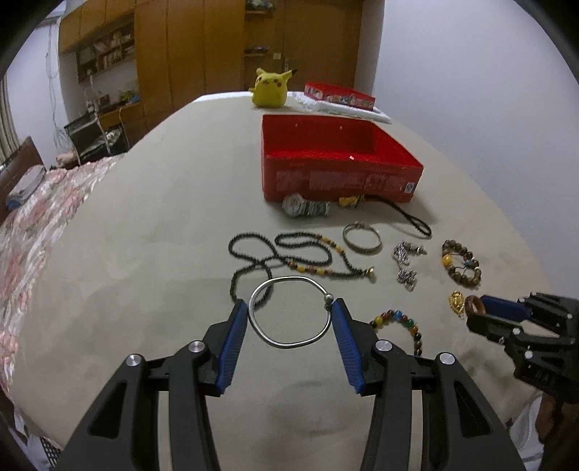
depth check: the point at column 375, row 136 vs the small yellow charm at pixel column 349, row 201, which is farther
the point at column 375, row 136
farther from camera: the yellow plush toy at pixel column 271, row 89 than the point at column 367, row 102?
nope
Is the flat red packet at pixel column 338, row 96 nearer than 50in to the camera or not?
yep
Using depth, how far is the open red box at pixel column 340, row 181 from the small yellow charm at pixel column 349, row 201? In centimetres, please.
3.1cm
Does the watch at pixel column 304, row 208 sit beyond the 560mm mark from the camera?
nope
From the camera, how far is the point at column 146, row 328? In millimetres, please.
168mm
